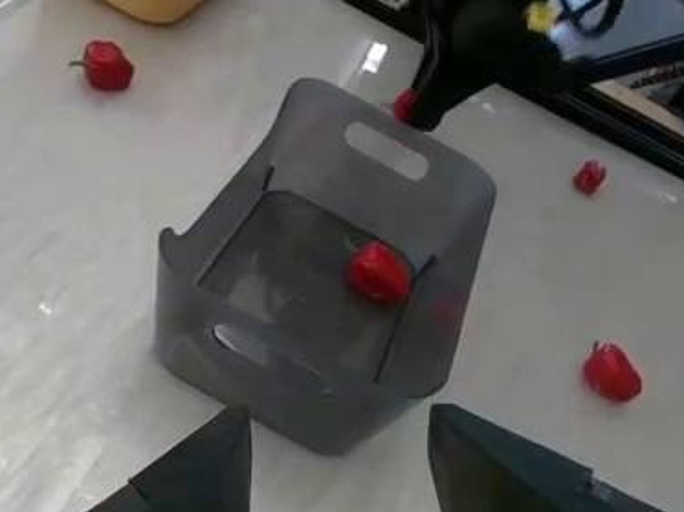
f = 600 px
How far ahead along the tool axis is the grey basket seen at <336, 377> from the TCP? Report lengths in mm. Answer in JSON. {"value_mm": 129}
